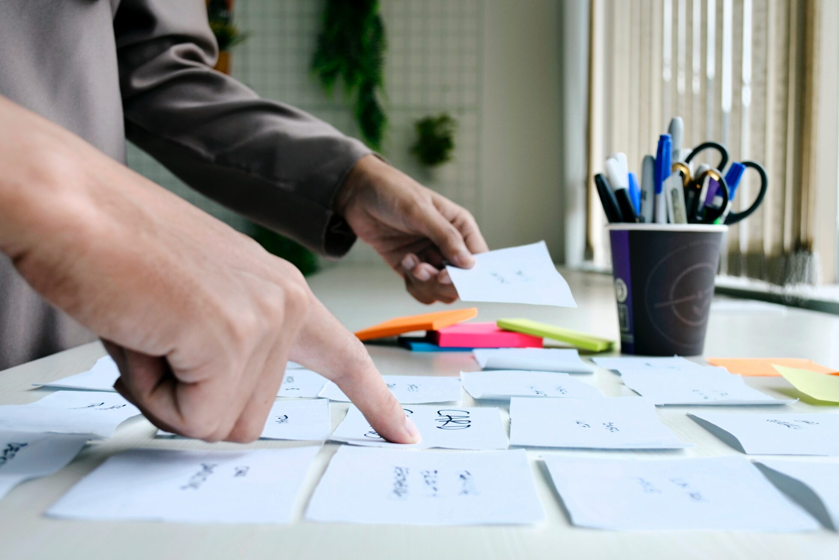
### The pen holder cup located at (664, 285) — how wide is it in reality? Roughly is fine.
0.08 m

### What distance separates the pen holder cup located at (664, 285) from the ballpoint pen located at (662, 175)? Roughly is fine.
0.07 m

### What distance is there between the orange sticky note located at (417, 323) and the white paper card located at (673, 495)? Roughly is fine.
0.28 m

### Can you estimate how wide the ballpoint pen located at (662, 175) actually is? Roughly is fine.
0.01 m

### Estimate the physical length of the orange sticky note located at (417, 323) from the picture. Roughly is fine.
0.09 m

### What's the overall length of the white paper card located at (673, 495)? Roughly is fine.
0.11 m

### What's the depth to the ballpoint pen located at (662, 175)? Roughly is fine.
0.60 m

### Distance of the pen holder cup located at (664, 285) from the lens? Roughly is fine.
0.59 m

